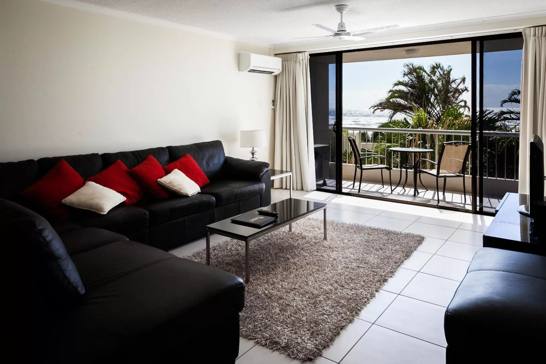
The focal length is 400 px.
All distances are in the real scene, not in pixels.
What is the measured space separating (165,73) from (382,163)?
15.1 feet

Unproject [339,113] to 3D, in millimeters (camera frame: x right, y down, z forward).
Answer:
(1059, -1093, 6363)

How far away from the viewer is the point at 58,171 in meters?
3.49

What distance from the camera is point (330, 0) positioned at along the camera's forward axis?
3887 millimetres

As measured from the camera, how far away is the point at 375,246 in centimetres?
390

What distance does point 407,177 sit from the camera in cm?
718

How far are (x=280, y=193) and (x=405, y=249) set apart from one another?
2893 millimetres

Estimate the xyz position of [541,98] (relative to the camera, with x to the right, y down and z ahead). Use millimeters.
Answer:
(3054, -950, 4543)

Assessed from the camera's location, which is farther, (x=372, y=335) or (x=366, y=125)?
(x=366, y=125)

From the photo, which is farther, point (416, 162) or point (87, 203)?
point (416, 162)

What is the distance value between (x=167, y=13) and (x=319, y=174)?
3.55 m

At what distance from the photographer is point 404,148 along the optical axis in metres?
6.56

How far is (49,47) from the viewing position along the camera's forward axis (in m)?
3.77

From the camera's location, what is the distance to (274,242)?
13.3ft

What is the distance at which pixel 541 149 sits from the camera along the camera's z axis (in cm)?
266

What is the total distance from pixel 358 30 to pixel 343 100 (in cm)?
122

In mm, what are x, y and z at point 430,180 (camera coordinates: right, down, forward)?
(2760, -26, 7004)

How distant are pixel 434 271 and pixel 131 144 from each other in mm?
3447

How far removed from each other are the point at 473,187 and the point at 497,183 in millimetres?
347

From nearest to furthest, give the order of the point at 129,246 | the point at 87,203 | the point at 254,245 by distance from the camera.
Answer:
the point at 129,246 < the point at 87,203 < the point at 254,245

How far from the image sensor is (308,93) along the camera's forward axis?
6441 mm

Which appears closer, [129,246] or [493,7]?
[129,246]

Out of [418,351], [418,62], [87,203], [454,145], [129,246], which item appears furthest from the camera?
[418,62]
